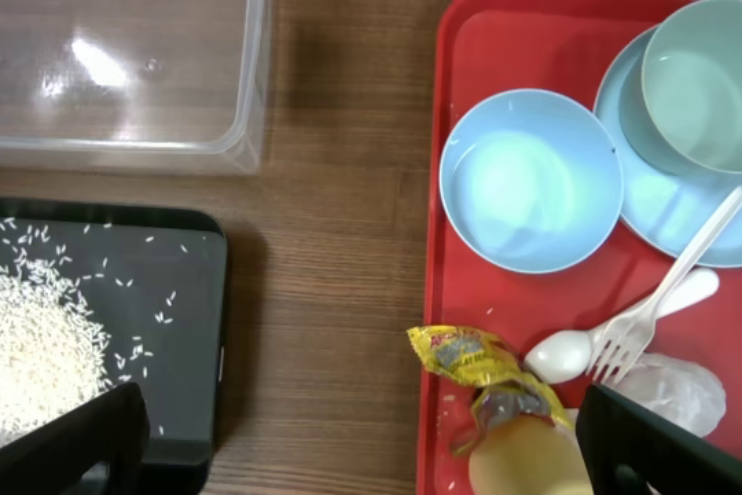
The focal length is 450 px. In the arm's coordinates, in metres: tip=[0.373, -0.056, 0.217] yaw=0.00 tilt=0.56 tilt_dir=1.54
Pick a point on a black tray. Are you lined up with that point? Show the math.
Black tray: pixel (165, 270)
Going straight down, the gripper lands at: (358, 328)
Error right in the image ≈ -0.137 m
Error up in the image ≈ 0.040 m
Image right, in the arm's axes = (cos(yaw), sin(yaw)) = (cos(0.00), sin(0.00)) = (1.000, 0.000)
Image up, in the arm's axes = (-sin(yaw), cos(yaw)) = (0.000, 1.000)
Move = error right × image right + error up × image up = -0.137 × (1.000, 0.000) + 0.040 × (0.000, 1.000) = (-0.137, 0.040) m
Goal = tip + move = (0.373, -0.056) + (-0.137, 0.040) = (0.236, -0.016) m
Distance to move = √((-0.137)² + 0.040²) = 0.143 m
Lined up (within 0.02 m)? 0.143 ≥ 0.02, so no
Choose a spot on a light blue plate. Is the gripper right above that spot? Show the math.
Light blue plate: pixel (672, 201)
Going straight down, the gripper lands at: (358, 328)
Error right in the image ≈ 0.232 m
Error up in the image ≈ 0.095 m
Image right, in the arm's axes = (cos(yaw), sin(yaw)) = (cos(0.00), sin(0.00)) = (1.000, 0.000)
Image up, in the arm's axes = (-sin(yaw), cos(yaw)) = (0.000, 1.000)
Move = error right × image right + error up × image up = 0.232 × (1.000, 0.000) + 0.095 × (0.000, 1.000) = (0.232, 0.095) m
Goal = tip + move = (0.373, -0.056) + (0.232, 0.095) = (0.605, 0.039) m
Distance to move = √(0.232² + 0.095²) = 0.251 m
Lined up (within 0.02 m)? 0.251 ≥ 0.02, so no
